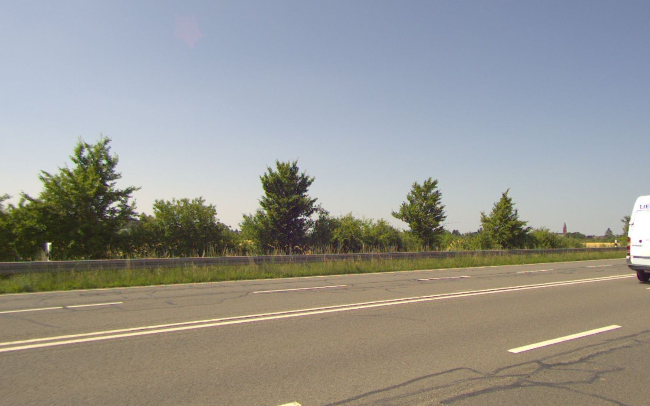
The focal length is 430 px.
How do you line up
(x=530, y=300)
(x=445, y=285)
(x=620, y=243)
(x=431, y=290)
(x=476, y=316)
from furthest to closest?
(x=620, y=243) > (x=445, y=285) > (x=431, y=290) > (x=530, y=300) > (x=476, y=316)

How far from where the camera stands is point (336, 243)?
22.4m

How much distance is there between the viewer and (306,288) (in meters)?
10.8

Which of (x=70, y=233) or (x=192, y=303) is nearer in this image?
(x=192, y=303)

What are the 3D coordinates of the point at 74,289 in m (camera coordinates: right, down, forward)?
(-6.63, 2.20, 11.18)

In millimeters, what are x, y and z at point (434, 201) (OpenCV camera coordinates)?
(7340, -117, 28807)

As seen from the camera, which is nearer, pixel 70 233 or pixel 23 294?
pixel 23 294

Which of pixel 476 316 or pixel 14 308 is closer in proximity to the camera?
pixel 476 316

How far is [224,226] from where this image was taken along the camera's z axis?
21.6 m

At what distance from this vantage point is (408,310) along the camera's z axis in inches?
300

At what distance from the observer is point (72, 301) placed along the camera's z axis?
28.6 feet

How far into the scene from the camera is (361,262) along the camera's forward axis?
18377 mm

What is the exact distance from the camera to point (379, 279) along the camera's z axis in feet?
44.0

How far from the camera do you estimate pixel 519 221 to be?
34.2 meters

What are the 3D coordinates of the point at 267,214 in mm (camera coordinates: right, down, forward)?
(-3022, 568, 22376)

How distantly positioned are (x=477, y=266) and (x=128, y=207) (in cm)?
1601

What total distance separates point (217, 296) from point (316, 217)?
1446cm

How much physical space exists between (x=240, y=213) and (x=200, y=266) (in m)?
8.02

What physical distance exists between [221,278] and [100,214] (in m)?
7.61

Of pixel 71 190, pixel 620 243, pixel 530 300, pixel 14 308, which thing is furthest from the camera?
pixel 71 190

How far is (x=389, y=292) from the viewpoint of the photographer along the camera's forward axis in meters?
10.0

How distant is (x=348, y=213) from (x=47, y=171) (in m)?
13.8

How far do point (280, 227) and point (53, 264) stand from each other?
458 inches
